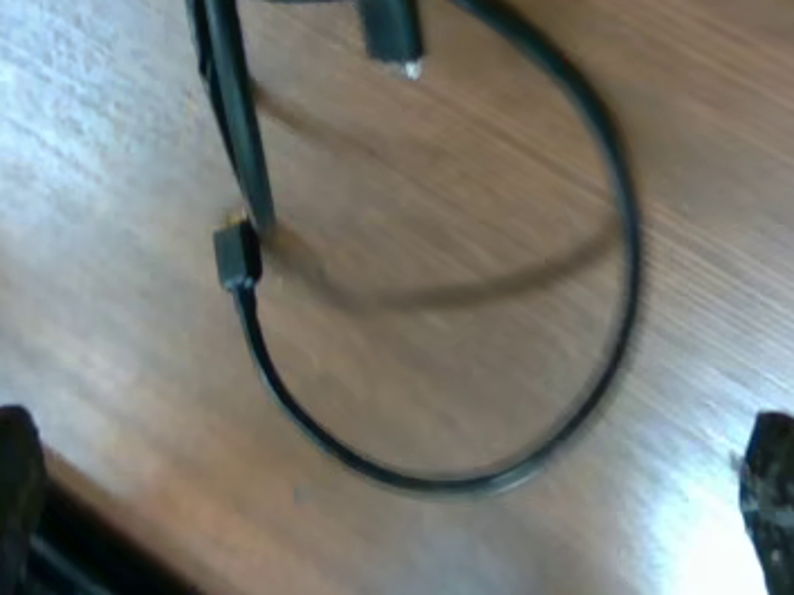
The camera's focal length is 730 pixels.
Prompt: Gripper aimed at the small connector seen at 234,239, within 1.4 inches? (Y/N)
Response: N

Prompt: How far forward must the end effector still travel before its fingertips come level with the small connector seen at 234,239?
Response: 5.7 inches

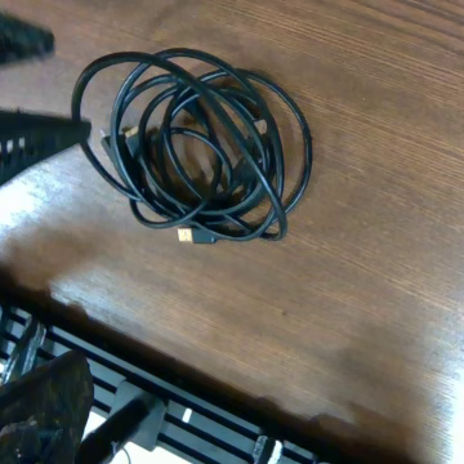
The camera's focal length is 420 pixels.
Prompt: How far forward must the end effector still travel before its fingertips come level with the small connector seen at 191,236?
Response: 9.6 inches

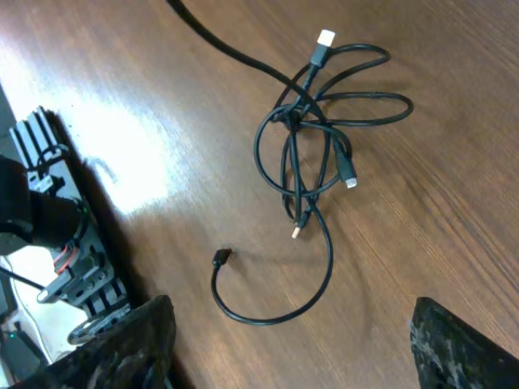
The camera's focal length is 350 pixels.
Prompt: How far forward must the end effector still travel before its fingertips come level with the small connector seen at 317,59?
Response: 14.0 inches

